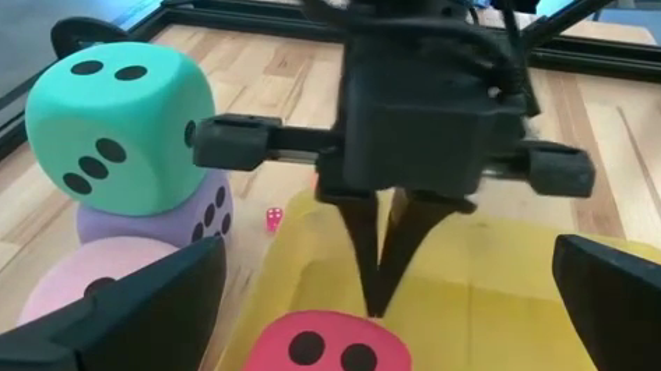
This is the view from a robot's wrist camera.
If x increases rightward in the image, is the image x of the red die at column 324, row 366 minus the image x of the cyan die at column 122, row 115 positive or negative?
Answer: Positive.
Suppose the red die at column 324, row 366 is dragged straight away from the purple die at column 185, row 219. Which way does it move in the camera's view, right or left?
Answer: Right.
